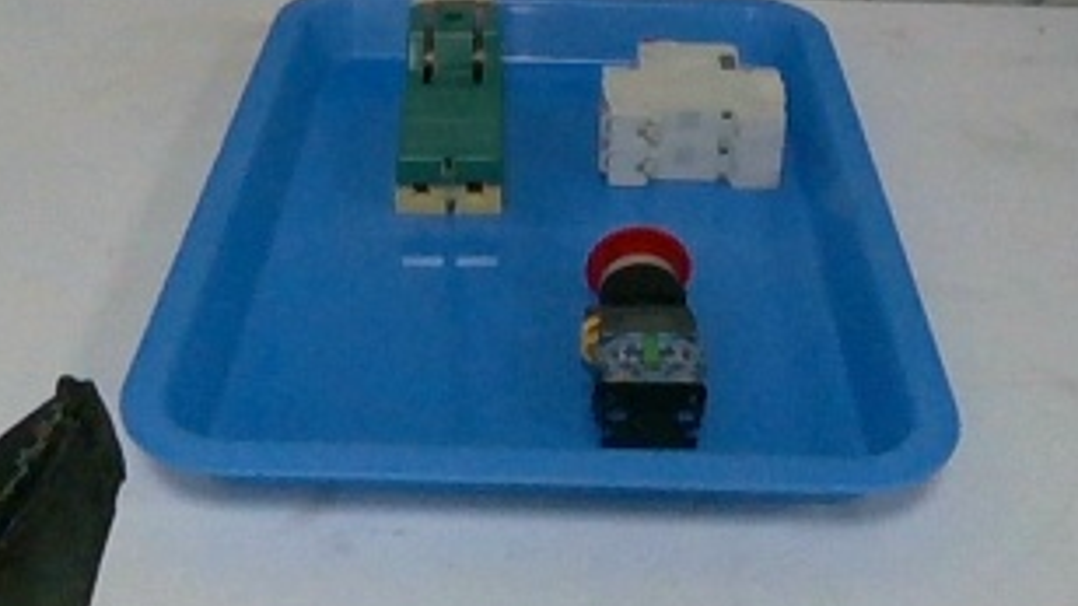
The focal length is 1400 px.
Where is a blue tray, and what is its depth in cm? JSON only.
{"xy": [341, 338], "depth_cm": 51.0}
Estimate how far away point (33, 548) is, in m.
0.09
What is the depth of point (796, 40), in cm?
65.2
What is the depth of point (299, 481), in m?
0.42
